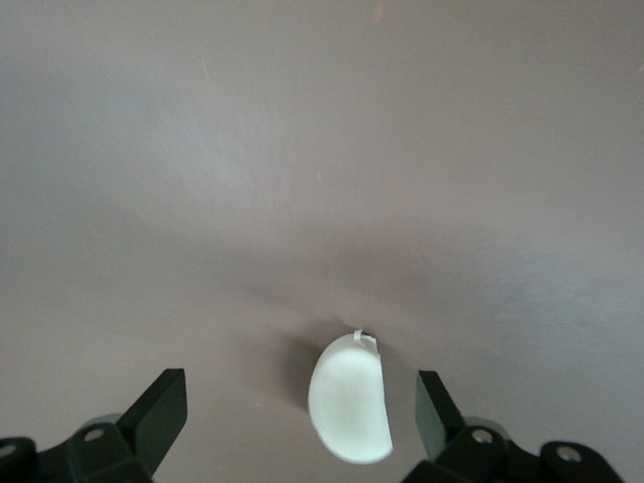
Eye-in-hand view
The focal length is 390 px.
**I'm about to grab the small pale half-round bun. How wide is it?
A) 11.0 centimetres B) 6.8 centimetres C) 4.2 centimetres**
C)

**Longest side of the small pale half-round bun — how long?
A) 6.7 centimetres B) 4.8 centimetres C) 2.4 centimetres D) 3.4 centimetres**
A)

